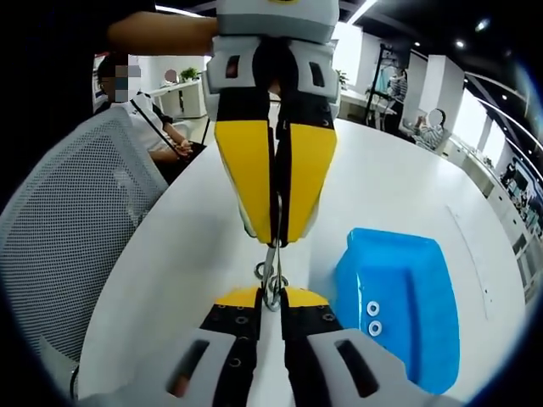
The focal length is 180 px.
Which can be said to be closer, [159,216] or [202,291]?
[202,291]

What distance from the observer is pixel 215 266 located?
0.540 ft

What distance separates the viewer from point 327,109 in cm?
7.3

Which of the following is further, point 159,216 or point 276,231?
point 159,216

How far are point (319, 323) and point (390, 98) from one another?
1.955 metres

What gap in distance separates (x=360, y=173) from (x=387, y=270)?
211 mm

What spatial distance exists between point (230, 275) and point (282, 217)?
0.391 feet

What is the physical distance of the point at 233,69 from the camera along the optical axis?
0.071m

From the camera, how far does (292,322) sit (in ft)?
0.222

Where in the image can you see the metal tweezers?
[275, 247]

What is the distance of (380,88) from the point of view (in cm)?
120.9

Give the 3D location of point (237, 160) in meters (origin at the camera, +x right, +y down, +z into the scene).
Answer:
(-0.012, -0.017, 0.062)

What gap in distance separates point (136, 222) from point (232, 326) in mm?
232

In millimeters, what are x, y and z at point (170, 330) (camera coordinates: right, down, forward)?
(-88, 107, 110)

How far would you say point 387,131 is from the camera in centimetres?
184.2

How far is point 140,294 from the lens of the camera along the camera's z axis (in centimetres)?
12.7

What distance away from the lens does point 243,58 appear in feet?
0.241

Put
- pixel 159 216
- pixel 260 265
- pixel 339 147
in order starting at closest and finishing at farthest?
pixel 260 265 < pixel 159 216 < pixel 339 147
